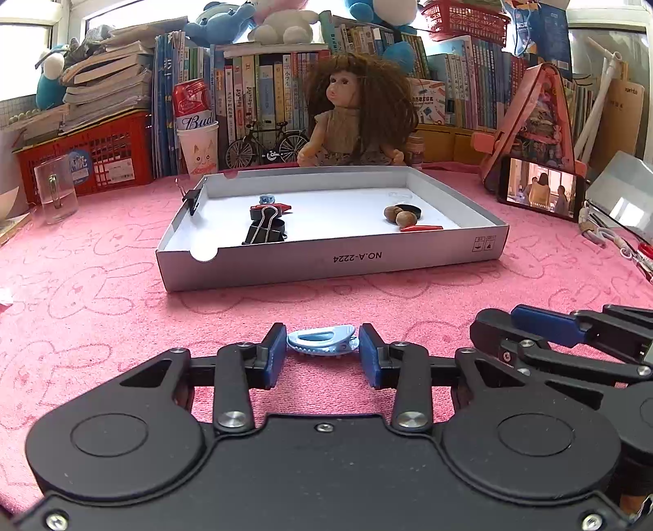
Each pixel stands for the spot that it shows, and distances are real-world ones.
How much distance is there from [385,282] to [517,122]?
1.250 feet

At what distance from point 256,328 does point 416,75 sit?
2.096 ft

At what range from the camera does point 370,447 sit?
52 millimetres

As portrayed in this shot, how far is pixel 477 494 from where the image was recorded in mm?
36

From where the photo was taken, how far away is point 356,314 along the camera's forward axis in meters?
0.195

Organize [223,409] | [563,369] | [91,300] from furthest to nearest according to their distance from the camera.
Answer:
[91,300] → [563,369] → [223,409]

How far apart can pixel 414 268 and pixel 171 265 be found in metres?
0.186

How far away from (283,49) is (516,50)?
601mm

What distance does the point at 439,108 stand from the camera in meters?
0.553

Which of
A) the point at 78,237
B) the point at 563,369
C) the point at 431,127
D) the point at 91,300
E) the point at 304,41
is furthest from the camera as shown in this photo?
the point at 431,127

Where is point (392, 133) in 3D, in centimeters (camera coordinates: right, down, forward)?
(10.9, -20.2, 45.9)

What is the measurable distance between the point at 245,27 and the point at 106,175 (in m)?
0.427

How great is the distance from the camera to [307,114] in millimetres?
561

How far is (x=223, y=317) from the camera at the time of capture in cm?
18.9

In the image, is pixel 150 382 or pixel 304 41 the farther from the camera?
pixel 304 41

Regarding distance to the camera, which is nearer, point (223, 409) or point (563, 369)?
point (223, 409)

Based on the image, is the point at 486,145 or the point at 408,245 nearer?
the point at 408,245

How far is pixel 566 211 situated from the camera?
0.371m

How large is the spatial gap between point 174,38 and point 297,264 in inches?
20.77

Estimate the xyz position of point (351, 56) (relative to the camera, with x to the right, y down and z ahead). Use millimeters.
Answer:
(42, -320, 410)

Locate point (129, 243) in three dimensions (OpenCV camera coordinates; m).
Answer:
(-0.212, -0.016, 0.282)

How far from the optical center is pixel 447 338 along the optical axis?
17.7 centimetres

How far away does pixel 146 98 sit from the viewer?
447mm
